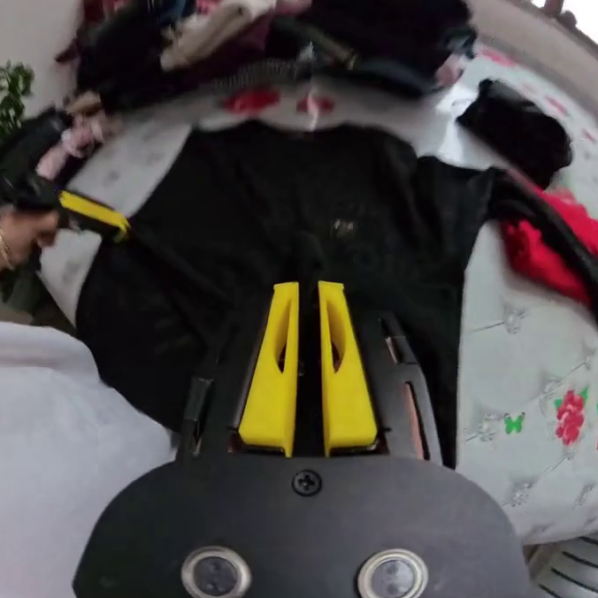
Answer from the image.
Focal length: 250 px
(1) What's the z-distance of the point at [264, 238] from the camera?
(A) 39 mm
(B) 78 mm
(C) 156 mm
(D) 313 mm
Solution: (D)
(2) What's the depth of the point at [440, 238] in this frame?
(A) 279 mm
(B) 158 mm
(C) 89 mm
Solution: (A)
(3) How far is the point at [493, 368] from me, looking through this camera?
(A) 237 mm
(B) 155 mm
(C) 101 mm
Solution: (A)
(4) Which one's further back, the point at [498, 388] or the point at [405, 167]?
(A) the point at [405, 167]
(B) the point at [498, 388]
Solution: (A)
(5) Looking at this photo, what's the depth of the point at [279, 206]?
(A) 330 mm
(B) 1789 mm
(C) 579 mm
(D) 1018 mm
Solution: (A)
(6) Range to the point at [318, 178]?
(A) 213 mm
(B) 340 mm
Solution: (B)
